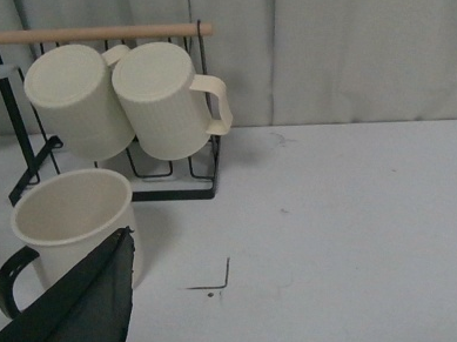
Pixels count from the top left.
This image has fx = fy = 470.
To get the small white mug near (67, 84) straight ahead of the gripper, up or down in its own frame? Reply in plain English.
Go down.

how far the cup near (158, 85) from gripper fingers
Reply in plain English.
34.0 cm away.

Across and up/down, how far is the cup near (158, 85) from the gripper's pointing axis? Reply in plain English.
It's 10.7 cm left and 10.9 cm down in the gripper's frame.

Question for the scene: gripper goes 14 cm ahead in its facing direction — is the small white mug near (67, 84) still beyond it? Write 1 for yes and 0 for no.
1

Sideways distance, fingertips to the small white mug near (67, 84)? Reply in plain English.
Approximately 18.8 cm left.

